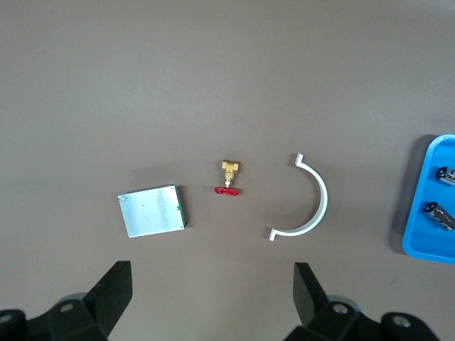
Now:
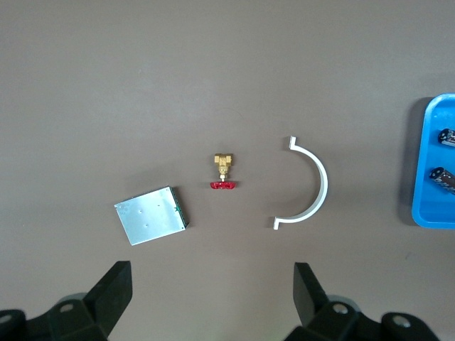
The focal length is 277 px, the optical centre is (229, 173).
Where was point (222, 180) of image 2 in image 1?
[227, 186]
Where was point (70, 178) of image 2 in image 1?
[77, 164]
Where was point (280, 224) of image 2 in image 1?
[276, 235]
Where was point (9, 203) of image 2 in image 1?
[13, 180]
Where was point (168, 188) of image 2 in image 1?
[173, 187]
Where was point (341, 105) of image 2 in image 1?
[350, 130]
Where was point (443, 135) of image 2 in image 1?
[442, 172]
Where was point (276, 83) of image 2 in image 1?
[291, 100]
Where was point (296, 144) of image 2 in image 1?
[302, 162]
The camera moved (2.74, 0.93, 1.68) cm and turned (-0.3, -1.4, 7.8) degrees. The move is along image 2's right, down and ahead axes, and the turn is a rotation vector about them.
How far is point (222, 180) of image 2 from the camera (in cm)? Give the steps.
Match in image 1: (227, 186)
Lens distortion: small
Corrected for the turn = (227, 186) rotated by (0.3, 1.4, -7.8) degrees = (235, 184)
Parallax in x = 235 - 222 = 13 px
Pixels from centre = 235 - 229 = 6 px
Depth = (focal length × move right - pixels from centre × move ahead) / parallax = (277 × 2.74 - 6 × 1.68) / 13 = (758.98 - 10.08) / 13 = 748.9 / 13 = 57.6 cm
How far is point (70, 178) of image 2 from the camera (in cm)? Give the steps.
Match in image 1: (77, 164)
Lens distortion: small
Corrected for the turn = (77, 164) rotated by (0.3, 1.4, -7.8) degrees = (86, 183)
Parallax in x = 86 - 70 = 16 px
Pixels from centre = 86 - 229 = -143 px
Depth = (focal length × move right - pixels from centre × move ahead) / parallax = (277 × 2.74 - (-143) × 1.68) / 16 = (758.98 - (-240.24)) / 16 = 999.22 / 16 = 62.5 cm
